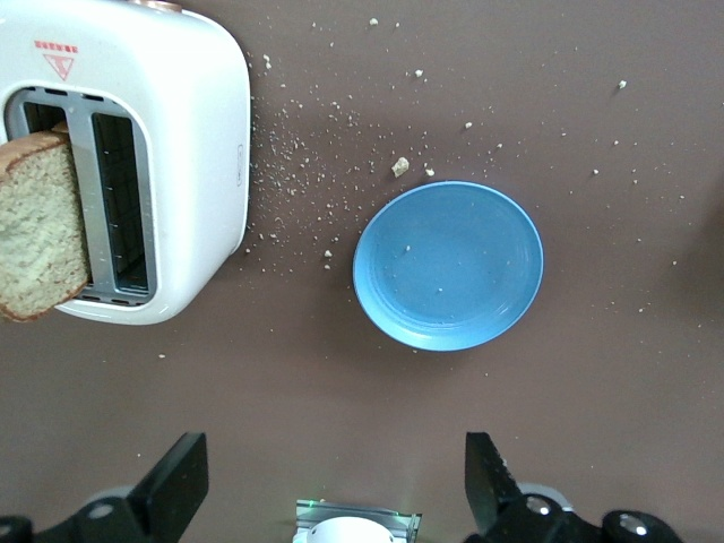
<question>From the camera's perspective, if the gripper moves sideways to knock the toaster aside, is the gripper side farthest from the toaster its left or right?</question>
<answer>Right</answer>
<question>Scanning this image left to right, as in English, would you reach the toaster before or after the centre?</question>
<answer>Before</answer>
